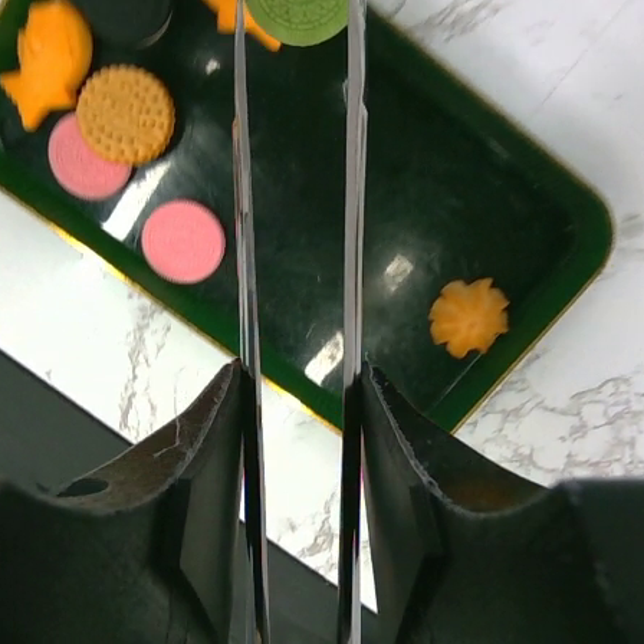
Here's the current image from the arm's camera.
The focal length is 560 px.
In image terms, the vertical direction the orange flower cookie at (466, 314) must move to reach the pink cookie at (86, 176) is up.
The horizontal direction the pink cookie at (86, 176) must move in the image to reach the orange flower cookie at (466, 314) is right.
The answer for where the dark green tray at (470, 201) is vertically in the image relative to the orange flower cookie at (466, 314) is up.
